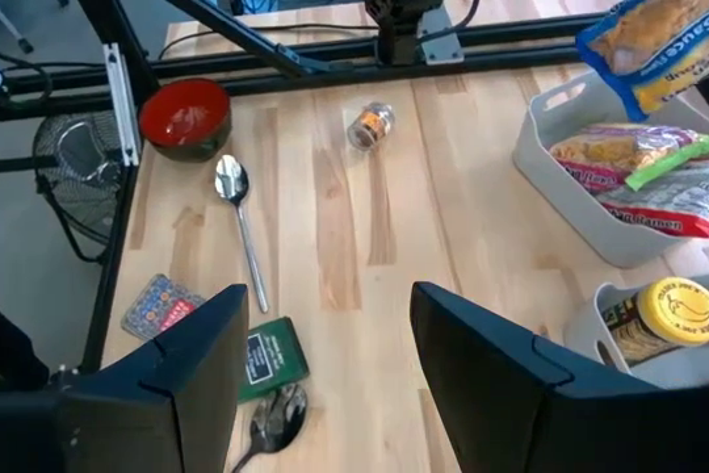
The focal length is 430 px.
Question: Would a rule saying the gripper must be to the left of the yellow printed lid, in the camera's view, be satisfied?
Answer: yes

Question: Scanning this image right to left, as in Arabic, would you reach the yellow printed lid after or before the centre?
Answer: before

